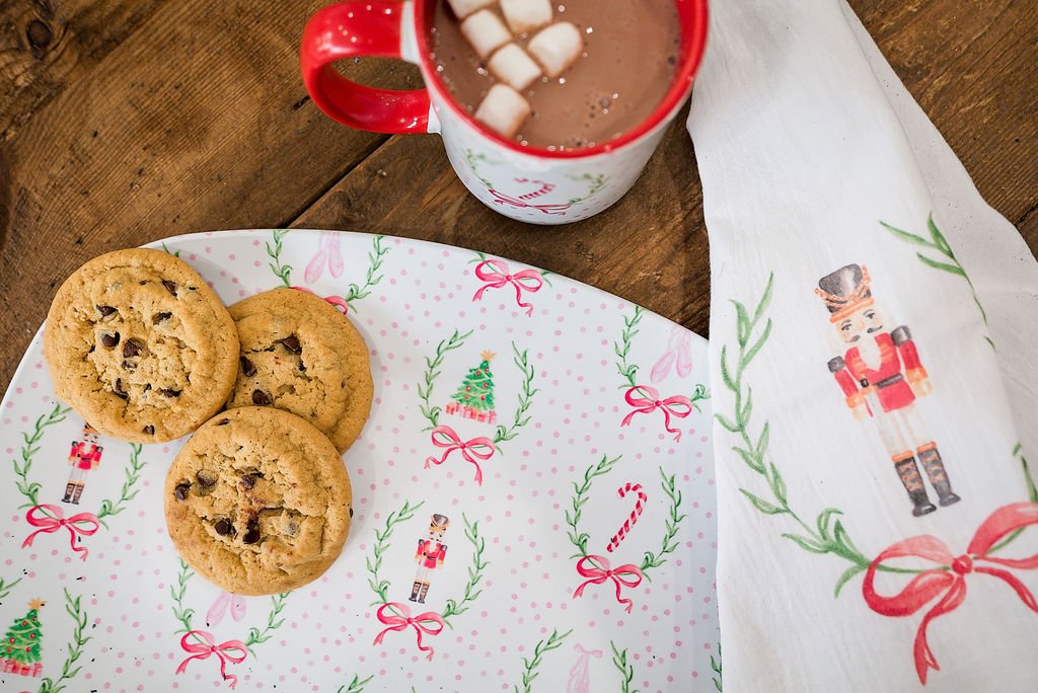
(1) Looking at this photo, what's the depth of the chocolate chip cookie at (x=141, y=347)?
Options: 35.2 centimeters | 56.7 centimeters
Solution: 35.2 centimeters
(2) More than 10 centimeters wide: is that true of the chocolate chip cookie at (x=141, y=347)?
Options: Yes | No
Solution: No
